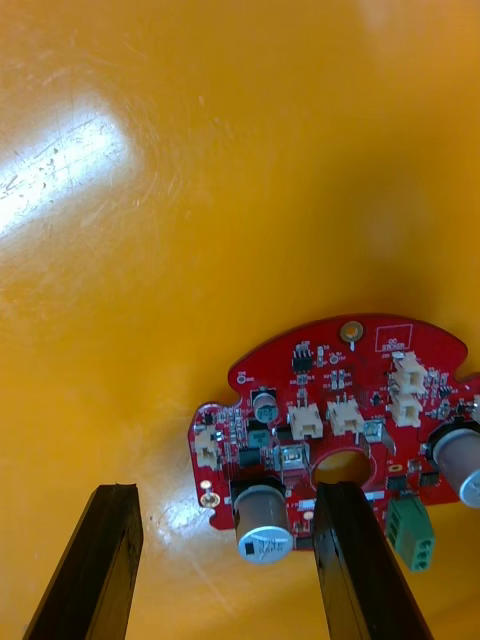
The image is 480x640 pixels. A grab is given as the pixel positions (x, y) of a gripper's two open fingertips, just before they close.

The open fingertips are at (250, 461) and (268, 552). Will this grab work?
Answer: Yes

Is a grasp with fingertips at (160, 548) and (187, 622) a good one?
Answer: No

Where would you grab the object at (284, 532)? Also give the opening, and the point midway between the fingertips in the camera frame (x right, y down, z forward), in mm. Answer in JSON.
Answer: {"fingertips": [[196, 521], [319, 498]], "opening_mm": 38, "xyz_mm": [8, 60, 118]}

